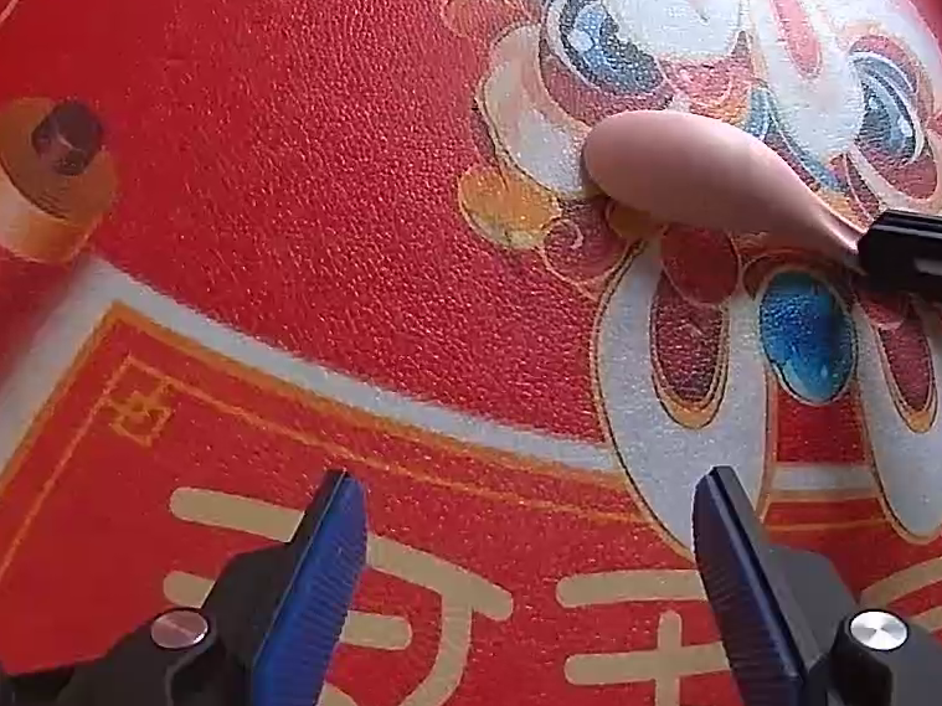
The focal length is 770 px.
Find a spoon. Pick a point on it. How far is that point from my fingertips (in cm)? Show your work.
Where the fingertips would meet: at (523, 487), depth: about 13.1 cm
Spoon: at (694, 176), depth: about 19.3 cm
Ahead = object depth - fingertip depth = 19.3 - 13.1 = 6.2 cm
Right of the fingertips: about 4.4 cm
Down from the fingertips: about -6.3 cm
Distance = sqrt(ahead^2 + right^2 + down^2) = sqrt(6.2^2 + 4.4^2 + (-6.3)^2) = 9.9 cm
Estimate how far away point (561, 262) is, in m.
0.19
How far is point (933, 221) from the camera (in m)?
0.20
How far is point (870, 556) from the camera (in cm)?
18.2
